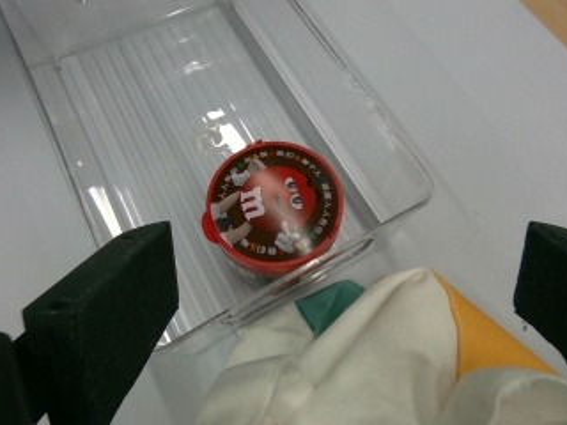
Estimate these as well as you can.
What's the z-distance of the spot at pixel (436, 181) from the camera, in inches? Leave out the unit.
10.7
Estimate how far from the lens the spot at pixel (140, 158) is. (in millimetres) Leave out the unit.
277
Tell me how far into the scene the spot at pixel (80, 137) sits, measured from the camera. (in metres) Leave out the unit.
0.283
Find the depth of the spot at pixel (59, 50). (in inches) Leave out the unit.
12.3
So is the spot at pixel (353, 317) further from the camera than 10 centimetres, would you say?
Yep
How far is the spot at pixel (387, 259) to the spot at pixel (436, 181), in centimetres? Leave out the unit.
7.2
